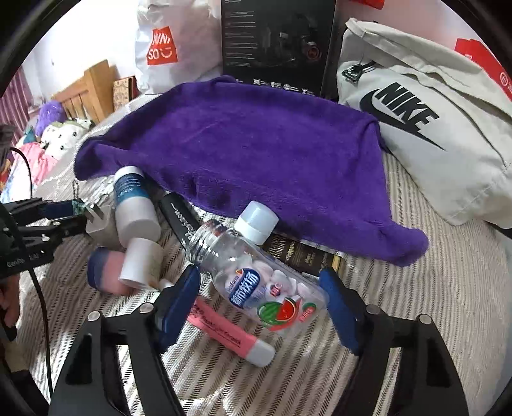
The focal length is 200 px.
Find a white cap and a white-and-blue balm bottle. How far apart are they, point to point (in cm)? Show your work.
White cap: pixel (256, 220), depth ≈ 11.8 cm
White-and-blue balm bottle: pixel (136, 204), depth ≈ 12.6 cm
Gap across the image ≈ 9.1 cm
Depth gap = 12.6 - 11.8 = 0.8 cm
Straight-line distance = √(gap across the image² + depth gap²) = √(9.1² + 0.8²) = 9.1 cm
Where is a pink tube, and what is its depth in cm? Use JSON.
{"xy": [230, 332], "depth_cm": 10.0}
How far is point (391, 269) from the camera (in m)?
0.134
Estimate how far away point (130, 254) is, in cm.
11.1
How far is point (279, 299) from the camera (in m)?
0.091
